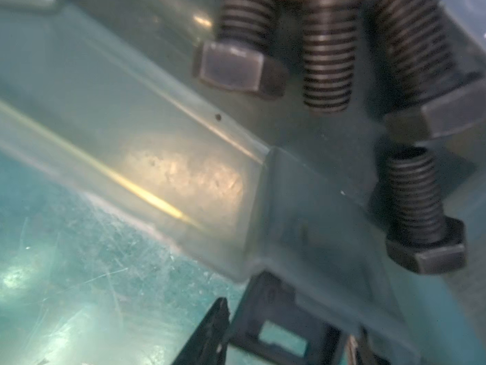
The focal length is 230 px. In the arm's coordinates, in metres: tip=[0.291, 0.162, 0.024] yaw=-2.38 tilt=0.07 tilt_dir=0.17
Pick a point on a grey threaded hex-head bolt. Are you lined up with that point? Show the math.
Grey threaded hex-head bolt: at (425, 241)
Where the gripper would land: (277, 286)
Gap right in the picture ≈ 0.046 m
Gap up in the picture ≈ 0.041 m
Picture right, in the arm's axes = (cos(yaw), sin(yaw)) = (cos(-2.38), sin(-2.38)) = (-0.724, -0.690)
Picture up, in the arm's axes = (-sin(yaw), cos(yaw)) = (0.690, -0.724)
Move = gap right × picture right + gap up × picture up = 0.046 × (-0.724, -0.690) + 0.041 × (0.690, -0.724) = (-0.005, -0.061) m
Goal = tip + move = (0.291, 0.162) + (-0.005, -0.061) = (0.286, 0.101) m
Length of the move = √((-0.005)² + (-0.061)²) = 0.061 m
Lined up (within 0.02 m)? 0.061 ≥ 0.02, so no
